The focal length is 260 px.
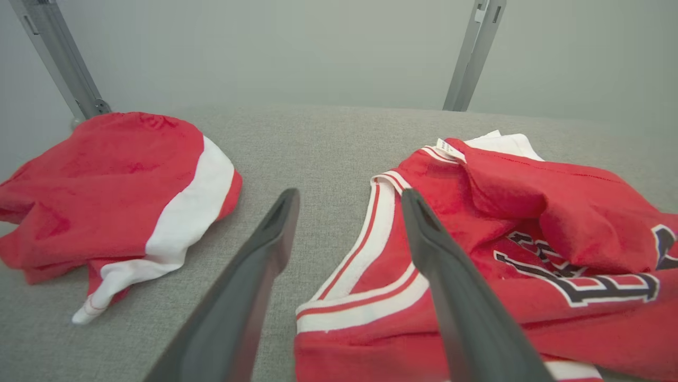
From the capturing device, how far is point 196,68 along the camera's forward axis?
656 mm

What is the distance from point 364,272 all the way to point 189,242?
0.124m

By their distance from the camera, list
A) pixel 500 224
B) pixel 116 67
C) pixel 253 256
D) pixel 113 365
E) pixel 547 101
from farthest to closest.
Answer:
pixel 547 101, pixel 116 67, pixel 500 224, pixel 113 365, pixel 253 256

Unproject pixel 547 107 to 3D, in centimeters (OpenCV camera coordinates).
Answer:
(60.8, -22.2, 73.0)

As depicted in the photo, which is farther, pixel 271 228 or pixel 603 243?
pixel 603 243

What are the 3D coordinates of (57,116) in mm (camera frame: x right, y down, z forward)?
(-625, -149, 543)

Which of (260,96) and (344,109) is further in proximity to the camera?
(260,96)

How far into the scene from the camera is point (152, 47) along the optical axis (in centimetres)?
62.0

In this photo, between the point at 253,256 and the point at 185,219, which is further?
the point at 185,219

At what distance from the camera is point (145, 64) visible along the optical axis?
0.645 metres

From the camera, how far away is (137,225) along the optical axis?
6.95 inches

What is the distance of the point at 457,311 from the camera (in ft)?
0.204

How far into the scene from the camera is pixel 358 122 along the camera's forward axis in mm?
369

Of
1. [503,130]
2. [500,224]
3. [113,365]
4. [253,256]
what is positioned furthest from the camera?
[503,130]

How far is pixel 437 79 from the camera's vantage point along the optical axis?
0.680m

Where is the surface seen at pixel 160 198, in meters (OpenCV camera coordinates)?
(-0.138, 0.011, 0.199)

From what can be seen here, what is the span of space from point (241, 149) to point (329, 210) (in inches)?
5.62

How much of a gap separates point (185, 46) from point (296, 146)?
0.538m

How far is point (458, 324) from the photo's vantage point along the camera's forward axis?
0.197 ft

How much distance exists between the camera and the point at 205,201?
0.673ft

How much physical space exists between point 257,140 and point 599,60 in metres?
0.899

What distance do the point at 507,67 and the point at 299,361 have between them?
807 mm

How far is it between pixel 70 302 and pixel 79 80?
75.1cm
